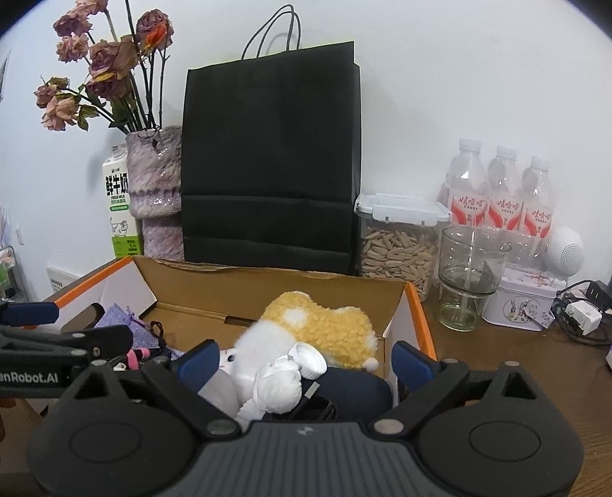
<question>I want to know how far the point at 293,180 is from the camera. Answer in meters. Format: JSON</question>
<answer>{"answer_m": 0.339}</answer>
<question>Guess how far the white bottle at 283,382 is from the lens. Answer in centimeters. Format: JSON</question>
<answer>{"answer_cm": 15.8}</answer>
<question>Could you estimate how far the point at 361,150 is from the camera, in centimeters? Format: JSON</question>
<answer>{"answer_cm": 39.1}</answer>
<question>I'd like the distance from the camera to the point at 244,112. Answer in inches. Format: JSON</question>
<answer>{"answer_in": 12.7}</answer>
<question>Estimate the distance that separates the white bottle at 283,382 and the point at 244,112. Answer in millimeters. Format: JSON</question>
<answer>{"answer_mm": 329}</answer>
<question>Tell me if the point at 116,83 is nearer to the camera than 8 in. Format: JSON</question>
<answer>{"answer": false}</answer>
